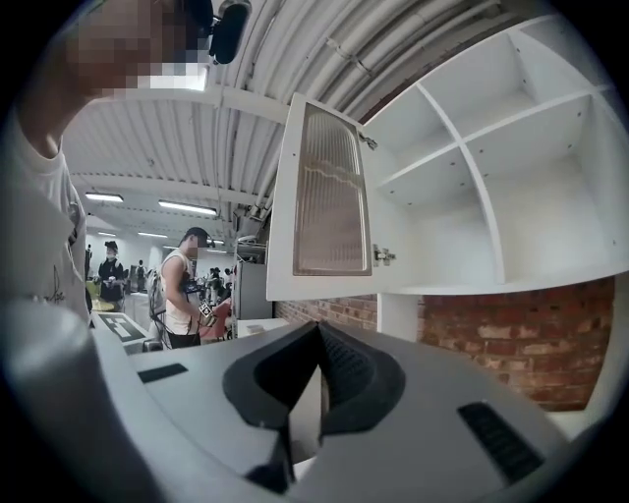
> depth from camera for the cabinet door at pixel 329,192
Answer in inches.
13.8 inches
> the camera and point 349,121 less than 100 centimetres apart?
yes
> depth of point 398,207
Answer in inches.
19.4 inches
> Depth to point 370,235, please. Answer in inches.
15.3 inches
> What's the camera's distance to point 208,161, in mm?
1792 millimetres
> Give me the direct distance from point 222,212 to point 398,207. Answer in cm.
413.8 centimetres
